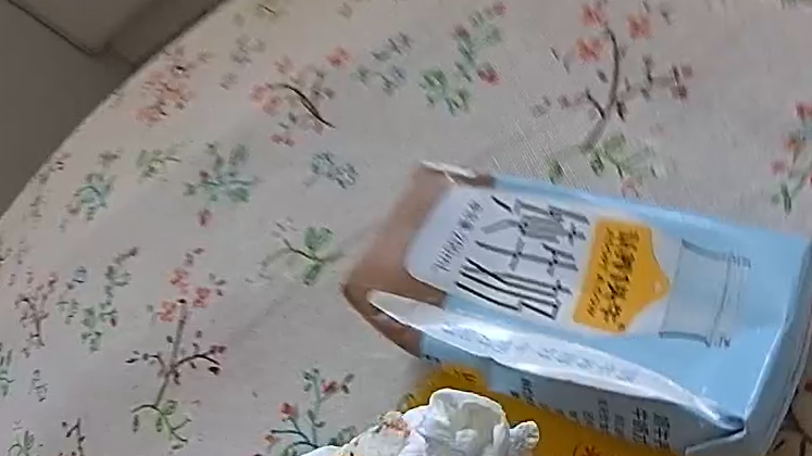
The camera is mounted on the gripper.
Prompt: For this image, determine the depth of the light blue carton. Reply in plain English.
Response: Close to 14.3 cm.

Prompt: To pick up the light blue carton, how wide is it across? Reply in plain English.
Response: Around 5.5 cm, I'd say.

